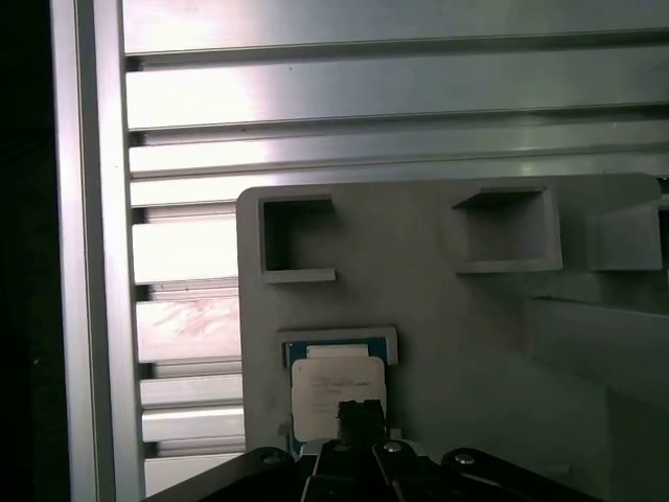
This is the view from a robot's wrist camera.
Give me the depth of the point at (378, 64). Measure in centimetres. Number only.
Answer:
21.6
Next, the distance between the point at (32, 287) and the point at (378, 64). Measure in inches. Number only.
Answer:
45.2
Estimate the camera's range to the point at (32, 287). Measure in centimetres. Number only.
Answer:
103.6
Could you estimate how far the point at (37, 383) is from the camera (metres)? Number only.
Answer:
1.030
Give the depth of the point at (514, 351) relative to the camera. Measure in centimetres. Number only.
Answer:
20.6
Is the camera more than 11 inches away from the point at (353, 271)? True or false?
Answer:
False
